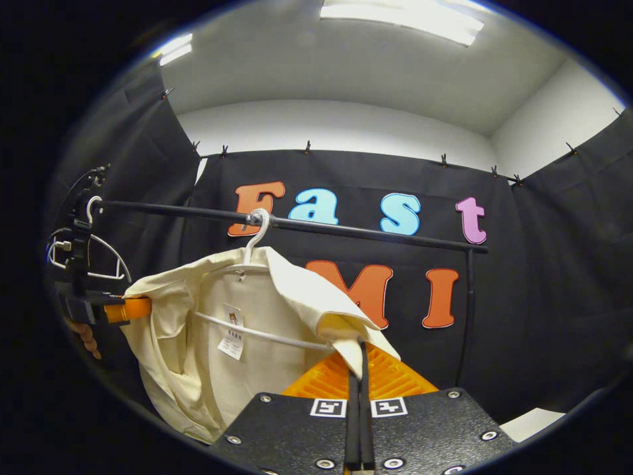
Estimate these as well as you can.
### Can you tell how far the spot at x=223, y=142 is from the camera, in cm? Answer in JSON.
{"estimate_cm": 156.1}

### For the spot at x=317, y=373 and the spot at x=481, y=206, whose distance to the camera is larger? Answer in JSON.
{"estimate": "spot at x=481, y=206"}

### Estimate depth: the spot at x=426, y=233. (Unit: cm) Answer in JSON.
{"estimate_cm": 91.8}

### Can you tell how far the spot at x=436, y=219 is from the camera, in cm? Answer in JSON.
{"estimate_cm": 94.6}

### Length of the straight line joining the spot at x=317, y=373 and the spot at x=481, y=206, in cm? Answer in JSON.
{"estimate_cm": 131.2}

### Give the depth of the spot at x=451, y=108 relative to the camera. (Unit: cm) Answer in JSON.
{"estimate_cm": 167.1}

